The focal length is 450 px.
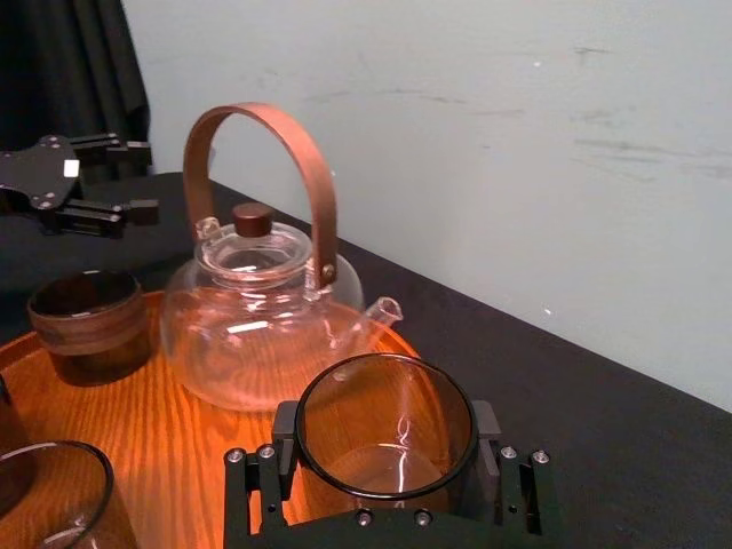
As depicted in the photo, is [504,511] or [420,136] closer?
[504,511]

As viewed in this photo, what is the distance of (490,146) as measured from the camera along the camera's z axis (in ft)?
1.294

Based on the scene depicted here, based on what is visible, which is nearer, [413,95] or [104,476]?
[104,476]

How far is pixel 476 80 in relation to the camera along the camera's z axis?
1.262 ft

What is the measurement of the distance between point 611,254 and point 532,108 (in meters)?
0.132

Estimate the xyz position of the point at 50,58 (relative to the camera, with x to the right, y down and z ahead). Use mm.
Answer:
(-590, -413, 829)

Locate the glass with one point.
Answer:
(386, 429)

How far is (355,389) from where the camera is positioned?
0.636 ft

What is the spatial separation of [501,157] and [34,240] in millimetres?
544

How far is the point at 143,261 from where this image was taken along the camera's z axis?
1.640 ft

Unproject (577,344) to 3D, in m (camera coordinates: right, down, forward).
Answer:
(0.182, 0.055, 0.392)

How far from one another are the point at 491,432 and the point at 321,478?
0.204ft

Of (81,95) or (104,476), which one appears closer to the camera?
(104,476)

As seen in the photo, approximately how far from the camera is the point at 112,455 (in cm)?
26.3

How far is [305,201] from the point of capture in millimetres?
608

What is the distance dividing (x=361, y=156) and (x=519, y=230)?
0.204m

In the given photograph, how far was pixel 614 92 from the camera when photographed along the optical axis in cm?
31.4

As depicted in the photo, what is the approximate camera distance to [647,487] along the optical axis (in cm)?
25.7
